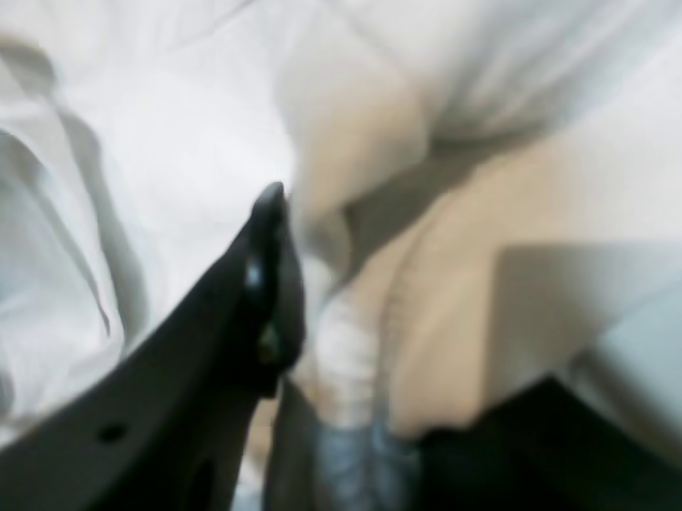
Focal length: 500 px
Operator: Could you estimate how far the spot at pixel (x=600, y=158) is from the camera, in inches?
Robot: 4.0
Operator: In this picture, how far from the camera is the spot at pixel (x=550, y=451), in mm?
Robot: 58
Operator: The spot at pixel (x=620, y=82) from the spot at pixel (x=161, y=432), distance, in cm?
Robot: 10.3
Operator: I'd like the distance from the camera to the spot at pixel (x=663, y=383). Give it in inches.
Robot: 4.5
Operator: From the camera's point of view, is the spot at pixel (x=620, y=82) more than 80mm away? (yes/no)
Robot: Yes
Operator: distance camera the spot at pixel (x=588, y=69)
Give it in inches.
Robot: 4.0
